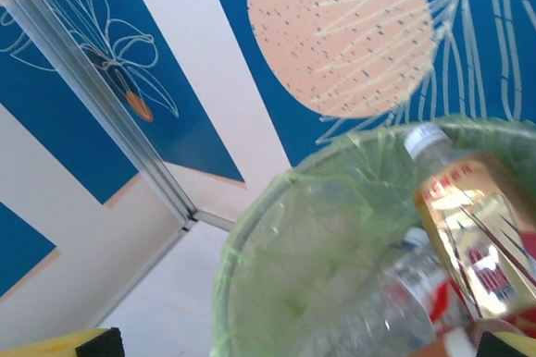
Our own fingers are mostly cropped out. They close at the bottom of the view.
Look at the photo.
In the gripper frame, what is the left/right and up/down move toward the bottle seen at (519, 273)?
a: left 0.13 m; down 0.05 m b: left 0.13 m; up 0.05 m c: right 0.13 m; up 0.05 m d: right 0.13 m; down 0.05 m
d

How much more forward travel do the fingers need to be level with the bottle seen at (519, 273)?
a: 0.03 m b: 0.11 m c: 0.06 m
b

